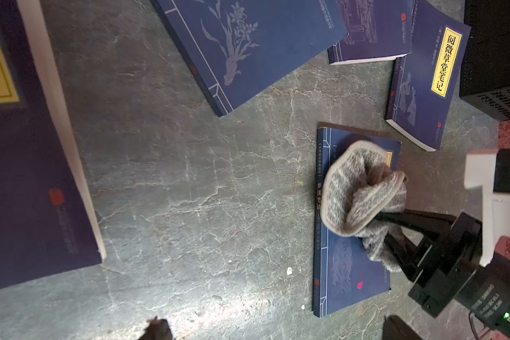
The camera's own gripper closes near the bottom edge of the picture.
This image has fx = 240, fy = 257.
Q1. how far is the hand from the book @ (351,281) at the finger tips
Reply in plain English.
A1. That's about 21.4 cm.

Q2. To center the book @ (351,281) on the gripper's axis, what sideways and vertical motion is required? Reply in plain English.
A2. In the gripper's own frame, pointing the fingers straight at the book @ (351,281) calls for a shift of 8.6 cm to the right and 12.9 cm down.

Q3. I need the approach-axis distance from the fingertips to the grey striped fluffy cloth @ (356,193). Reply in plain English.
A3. 16.0 cm.

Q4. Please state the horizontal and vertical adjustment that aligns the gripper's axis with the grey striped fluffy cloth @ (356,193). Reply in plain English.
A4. Shift 8.1 cm to the right and 2.7 cm down.

